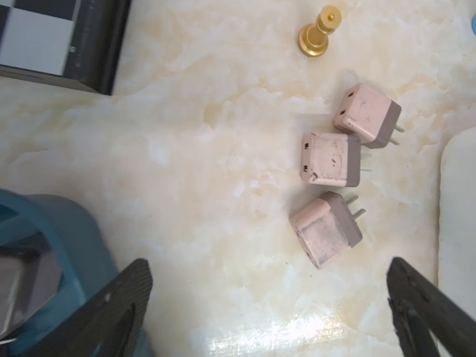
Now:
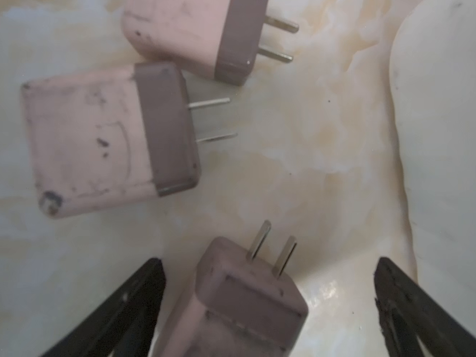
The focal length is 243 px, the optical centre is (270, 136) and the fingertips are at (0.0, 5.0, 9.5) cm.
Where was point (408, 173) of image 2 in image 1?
[442, 214]
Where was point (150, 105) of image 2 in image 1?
[350, 151]
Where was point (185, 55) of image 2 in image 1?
[363, 136]
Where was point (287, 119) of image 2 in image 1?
[387, 169]
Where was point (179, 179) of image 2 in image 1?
[354, 182]
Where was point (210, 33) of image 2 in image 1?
[375, 129]
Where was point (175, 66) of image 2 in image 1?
[360, 139]
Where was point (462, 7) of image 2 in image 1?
out of view
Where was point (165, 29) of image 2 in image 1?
[360, 124]
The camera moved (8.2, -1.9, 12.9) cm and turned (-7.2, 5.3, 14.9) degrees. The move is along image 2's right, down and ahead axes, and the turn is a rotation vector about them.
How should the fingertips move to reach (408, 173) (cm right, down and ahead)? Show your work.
Same point in image 1: (442, 214)
Lens distortion: small, but non-square pixels can throw off triangulation
Estimated depth ≈ 12.0 cm
Right of the camera = (x - centre x) * depth / focal length = (408 - 270) * 12.0 / 243 = 6.8 cm
Down from the camera = (y - centre y) * depth / focal length = (173 - 136) * 12.0 / 243 = 1.8 cm
From the fingertips = (right, down, depth) - fingertips = (6.8, 1.8, 12.0) - (0.0, 5.0, 9.5) = (6.8, -3.2, 2.5) cm
Would closing now pinch that exact spot? no
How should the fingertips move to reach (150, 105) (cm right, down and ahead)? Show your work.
Same point in image 1: (350, 151)
Lens distortion: small
Corrected for the turn = (350, 151) rotated by (7.2, -5.3, -14.9) degrees = (324, 103)
Disparity in x = 324 - 150 = 174 px
Pixels from centre = 324 - 270 = 54 px
Depth = (focal length * move right - pixels from centre * move ahead) / disparity = (243 * 8.2 - 54 * 12.9) / 174 = (1992.6 - 696.6) / 174 = 1296 / 174 = 7.4 cm
Right of the camera = (x - centre x) * depth / focal length = (150 - 270) * 7.4 / 243 = -3.7 cm
Down from the camera = (y - centre y) * depth / focal length = (105 - 136) * 7.4 / 243 = -0.9 cm
From the fingertips = (right, down, depth) - fingertips = (-3.7, -0.9, 7.4) - (0.0, 5.0, 9.5) = (-3.7, -5.9, -2.1) cm
Would closing now pinch that exact spot? no
